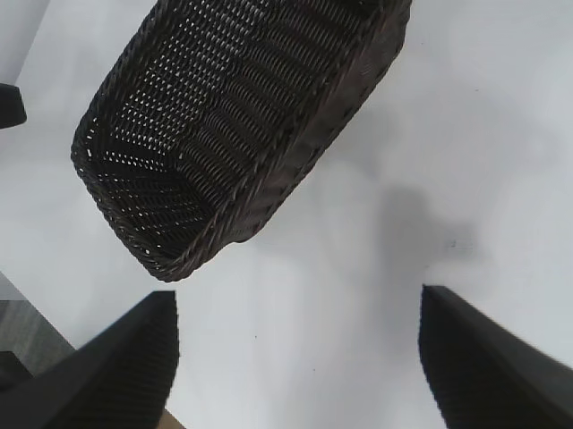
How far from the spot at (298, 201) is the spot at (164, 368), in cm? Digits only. 28.6
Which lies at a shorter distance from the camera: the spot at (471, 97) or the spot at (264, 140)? spot at (471, 97)
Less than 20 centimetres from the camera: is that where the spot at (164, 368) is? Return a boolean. True
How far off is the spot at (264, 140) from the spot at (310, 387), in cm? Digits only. 20.5
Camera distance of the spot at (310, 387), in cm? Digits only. 34.7
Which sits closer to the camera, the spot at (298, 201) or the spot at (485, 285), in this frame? spot at (485, 285)
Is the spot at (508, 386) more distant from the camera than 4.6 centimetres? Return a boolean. True
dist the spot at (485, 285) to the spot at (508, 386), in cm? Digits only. 25.0
